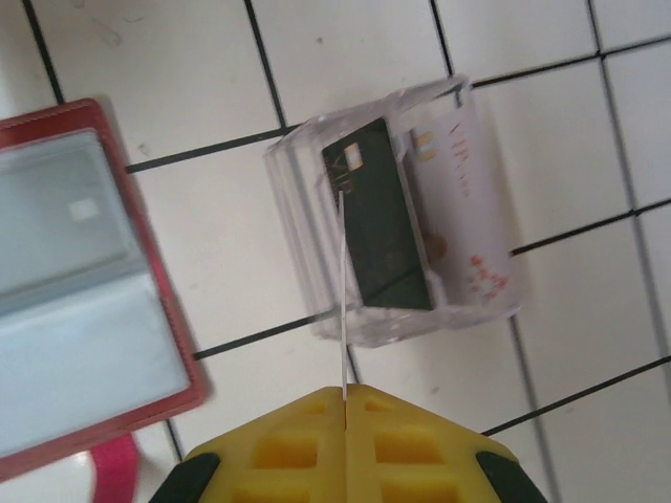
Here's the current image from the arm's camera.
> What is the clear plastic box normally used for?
It is normally used for holding and storing small items.
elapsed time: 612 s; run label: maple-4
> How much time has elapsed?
612 seconds
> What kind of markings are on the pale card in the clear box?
It has red markings printed on its pale surface.
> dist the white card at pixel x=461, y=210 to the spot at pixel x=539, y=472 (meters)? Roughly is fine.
0.19
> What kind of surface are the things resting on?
White tiles with dark grout lines
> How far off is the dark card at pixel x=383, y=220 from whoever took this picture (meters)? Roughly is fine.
0.19
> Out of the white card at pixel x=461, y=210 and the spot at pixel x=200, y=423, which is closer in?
white card at pixel x=461, y=210
